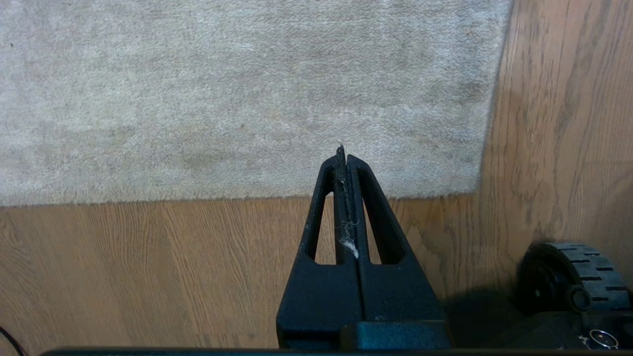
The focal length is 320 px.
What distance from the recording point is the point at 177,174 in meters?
0.483

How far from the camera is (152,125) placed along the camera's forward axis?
45.7cm

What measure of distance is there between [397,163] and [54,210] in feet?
1.874

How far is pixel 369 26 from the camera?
399 mm

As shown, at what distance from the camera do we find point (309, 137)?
45.3 cm

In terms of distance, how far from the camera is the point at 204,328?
2.002 ft

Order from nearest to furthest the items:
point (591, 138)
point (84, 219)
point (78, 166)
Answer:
point (591, 138)
point (78, 166)
point (84, 219)

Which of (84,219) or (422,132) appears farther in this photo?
(84,219)

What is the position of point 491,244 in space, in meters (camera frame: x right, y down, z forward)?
(0.286, 0.100, 0.520)

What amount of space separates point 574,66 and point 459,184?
209 mm

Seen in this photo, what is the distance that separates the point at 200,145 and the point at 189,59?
118 mm

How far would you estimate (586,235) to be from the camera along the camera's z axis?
0.507 metres

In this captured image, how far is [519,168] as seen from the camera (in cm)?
47.1

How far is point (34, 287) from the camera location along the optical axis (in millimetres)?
605

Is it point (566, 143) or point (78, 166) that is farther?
point (78, 166)

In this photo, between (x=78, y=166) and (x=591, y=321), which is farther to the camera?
(x=78, y=166)

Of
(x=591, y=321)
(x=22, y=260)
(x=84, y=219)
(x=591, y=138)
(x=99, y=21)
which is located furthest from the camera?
(x=22, y=260)

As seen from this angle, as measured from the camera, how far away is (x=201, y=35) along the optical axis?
0.409 metres

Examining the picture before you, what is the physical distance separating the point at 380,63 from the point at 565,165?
31.6 centimetres

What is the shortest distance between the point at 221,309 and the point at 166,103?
0.376 metres

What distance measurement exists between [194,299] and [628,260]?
745 millimetres

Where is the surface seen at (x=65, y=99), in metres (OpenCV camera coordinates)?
(-0.359, -0.120, 0.451)

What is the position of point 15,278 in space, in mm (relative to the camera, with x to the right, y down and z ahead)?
(-569, 180, 599)
